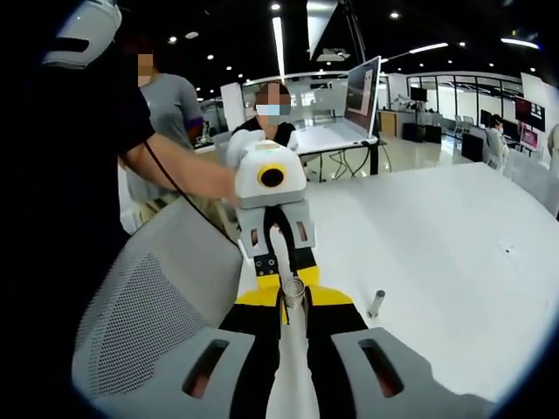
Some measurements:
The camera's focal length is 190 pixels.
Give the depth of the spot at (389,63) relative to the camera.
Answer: roughly 12.6 ft
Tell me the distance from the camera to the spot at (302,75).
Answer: roughly 14.7 ft
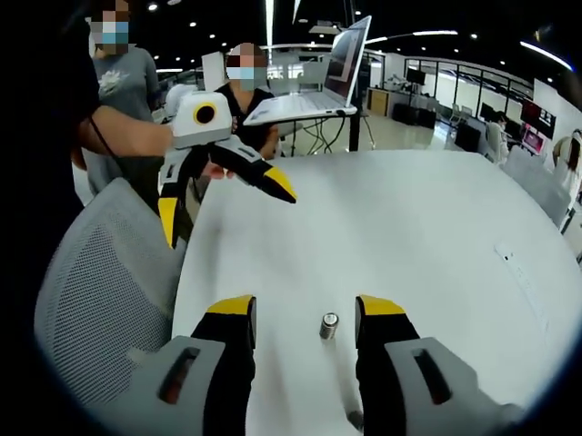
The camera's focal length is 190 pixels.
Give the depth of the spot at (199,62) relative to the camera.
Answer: roughly 11.4 ft
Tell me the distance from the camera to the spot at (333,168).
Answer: roughly 1.6 ft
